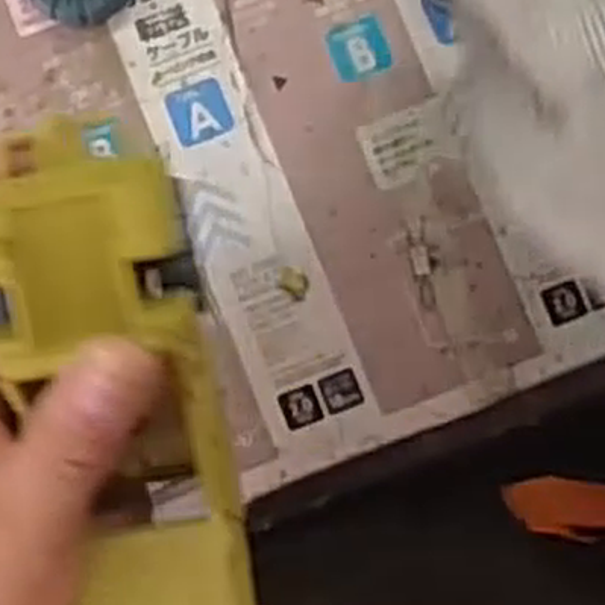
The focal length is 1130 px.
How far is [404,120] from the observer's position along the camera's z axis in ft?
1.285

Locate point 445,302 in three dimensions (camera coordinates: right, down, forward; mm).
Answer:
(47, -1, 395)

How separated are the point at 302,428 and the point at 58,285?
14.0 cm

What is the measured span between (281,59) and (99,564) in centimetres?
17.9

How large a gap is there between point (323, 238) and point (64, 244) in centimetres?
13.6

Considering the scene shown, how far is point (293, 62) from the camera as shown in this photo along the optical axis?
387mm

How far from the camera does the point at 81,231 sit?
27.0cm

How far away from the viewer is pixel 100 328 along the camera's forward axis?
0.901 ft

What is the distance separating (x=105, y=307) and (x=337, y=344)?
13.2 cm

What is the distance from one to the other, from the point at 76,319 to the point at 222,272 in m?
0.117

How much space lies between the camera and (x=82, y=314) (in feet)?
0.898

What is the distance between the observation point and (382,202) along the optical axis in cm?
39.2

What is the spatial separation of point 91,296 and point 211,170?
123mm

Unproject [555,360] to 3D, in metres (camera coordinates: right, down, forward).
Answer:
(0.084, 0.018, 0.398)

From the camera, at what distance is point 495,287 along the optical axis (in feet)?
1.302

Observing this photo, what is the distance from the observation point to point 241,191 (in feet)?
1.269

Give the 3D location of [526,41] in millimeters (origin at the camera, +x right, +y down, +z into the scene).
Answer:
(54, -64, 280)

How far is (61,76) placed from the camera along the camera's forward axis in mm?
380
